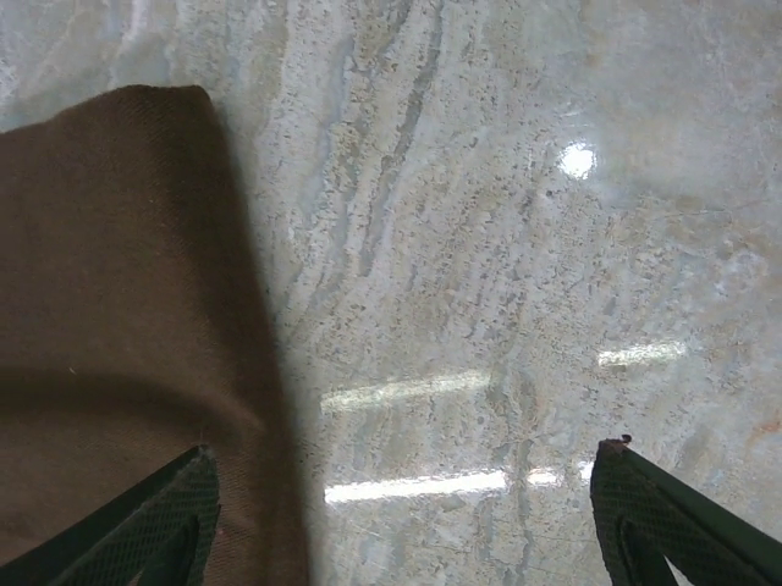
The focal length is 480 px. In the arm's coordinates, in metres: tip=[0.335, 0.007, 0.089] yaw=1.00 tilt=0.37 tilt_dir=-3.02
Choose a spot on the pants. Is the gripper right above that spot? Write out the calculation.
Pants: pixel (110, 305)
Spot straight below the gripper: (457, 352)
Gap right in the picture ≈ -0.129 m
Gap up in the picture ≈ 0.016 m
Picture right, in the arm's axes = (cos(yaw), sin(yaw)) = (cos(1.00), sin(1.00)) = (0.540, 0.841)
Picture up, in the arm's axes = (-sin(yaw), cos(yaw)) = (-0.841, 0.540)
Move = gap right × picture right + gap up × picture up = -0.129 × (0.540, 0.841) + 0.016 × (-0.841, 0.540) = (-0.083, -0.100) m
Goal = tip + move = (0.335, 0.007) + (-0.083, -0.100) = (0.252, -0.093) m
Distance to move = √((-0.083)² + (-0.100)²) = 0.130 m
Lined up (within 0.02 m)? 0.130 ≥ 0.02, so no
